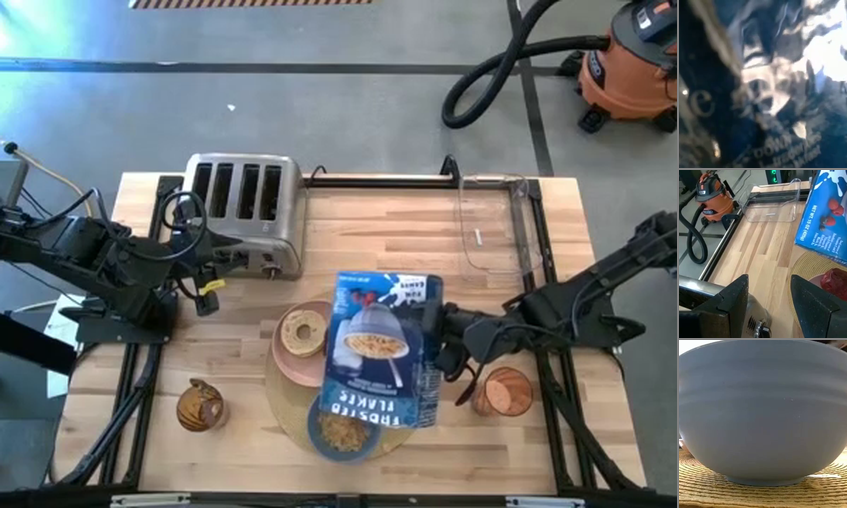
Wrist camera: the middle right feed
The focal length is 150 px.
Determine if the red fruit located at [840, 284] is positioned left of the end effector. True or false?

False

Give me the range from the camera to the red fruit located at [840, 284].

34.9 centimetres

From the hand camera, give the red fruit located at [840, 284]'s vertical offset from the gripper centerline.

12.8 centimetres down

